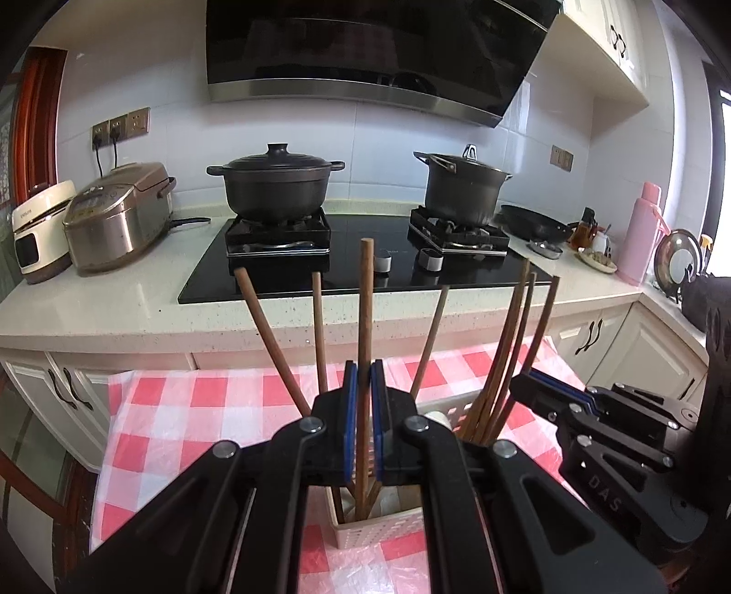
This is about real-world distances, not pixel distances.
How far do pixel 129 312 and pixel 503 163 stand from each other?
4.092ft

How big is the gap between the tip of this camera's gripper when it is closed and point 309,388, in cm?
29.3

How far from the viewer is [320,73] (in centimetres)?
55.5

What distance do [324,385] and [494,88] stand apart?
93.9 cm

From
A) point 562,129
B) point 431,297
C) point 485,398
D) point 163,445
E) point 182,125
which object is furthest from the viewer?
point 562,129

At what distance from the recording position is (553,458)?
0.290 meters

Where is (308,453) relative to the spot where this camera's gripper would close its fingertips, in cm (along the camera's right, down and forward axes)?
(-1.5, 0.8, -6.2)

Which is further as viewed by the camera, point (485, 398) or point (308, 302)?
point (308, 302)

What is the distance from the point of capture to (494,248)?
0.671 metres

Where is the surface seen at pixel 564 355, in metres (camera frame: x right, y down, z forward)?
(0.610, 0.167, 0.694)

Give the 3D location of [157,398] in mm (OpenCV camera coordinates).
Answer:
(-316, 149, 327)

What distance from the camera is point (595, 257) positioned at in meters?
0.757

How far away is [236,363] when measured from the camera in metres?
0.395

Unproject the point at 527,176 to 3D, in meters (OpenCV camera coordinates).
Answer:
(0.704, -0.535, 0.985)

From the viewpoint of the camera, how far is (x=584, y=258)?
0.780 metres

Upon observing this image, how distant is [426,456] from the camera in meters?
0.065

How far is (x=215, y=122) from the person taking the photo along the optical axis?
2.103ft

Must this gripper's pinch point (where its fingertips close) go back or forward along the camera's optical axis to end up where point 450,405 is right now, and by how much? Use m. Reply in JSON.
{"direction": "forward", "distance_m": 0.087}

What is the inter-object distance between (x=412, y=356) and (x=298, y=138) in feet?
2.325

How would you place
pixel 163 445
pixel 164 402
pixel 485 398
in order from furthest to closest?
pixel 164 402
pixel 163 445
pixel 485 398

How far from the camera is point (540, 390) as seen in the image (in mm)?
134

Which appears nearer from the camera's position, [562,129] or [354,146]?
[354,146]

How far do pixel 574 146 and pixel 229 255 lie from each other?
1510mm

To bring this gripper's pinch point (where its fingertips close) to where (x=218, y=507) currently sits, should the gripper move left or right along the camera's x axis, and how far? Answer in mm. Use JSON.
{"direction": "left", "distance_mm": 32}

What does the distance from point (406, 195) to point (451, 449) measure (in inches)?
37.98

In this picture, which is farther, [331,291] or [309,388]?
[331,291]

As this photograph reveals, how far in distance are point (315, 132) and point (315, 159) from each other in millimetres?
312
